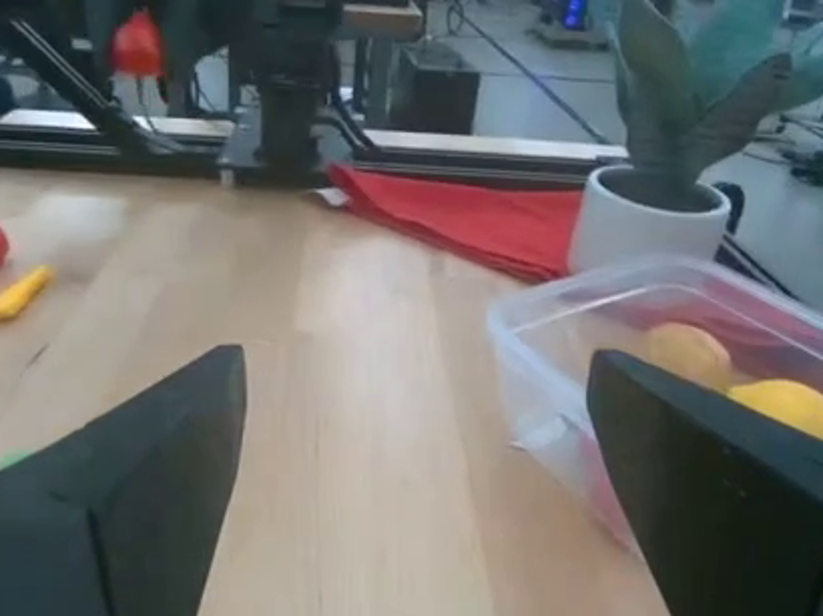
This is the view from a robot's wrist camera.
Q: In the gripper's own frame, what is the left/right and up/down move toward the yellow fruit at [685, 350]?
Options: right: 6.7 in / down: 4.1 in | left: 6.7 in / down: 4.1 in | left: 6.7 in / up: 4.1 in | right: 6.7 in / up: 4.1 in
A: right: 6.7 in / down: 4.1 in
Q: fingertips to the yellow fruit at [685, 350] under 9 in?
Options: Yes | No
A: No
